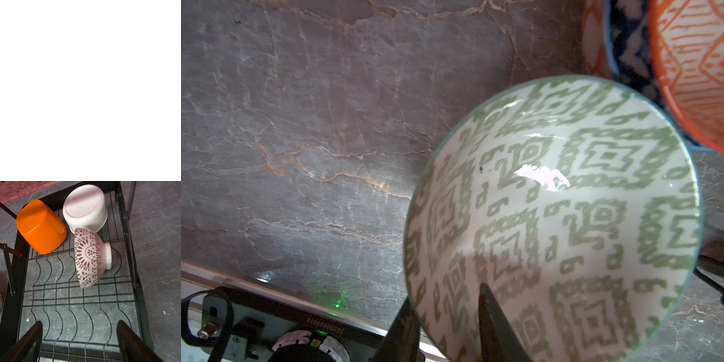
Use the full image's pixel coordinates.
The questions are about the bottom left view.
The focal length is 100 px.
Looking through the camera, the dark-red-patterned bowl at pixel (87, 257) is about 15.5 cm away.
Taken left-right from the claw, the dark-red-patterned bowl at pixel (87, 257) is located 1.7 cm to the right.
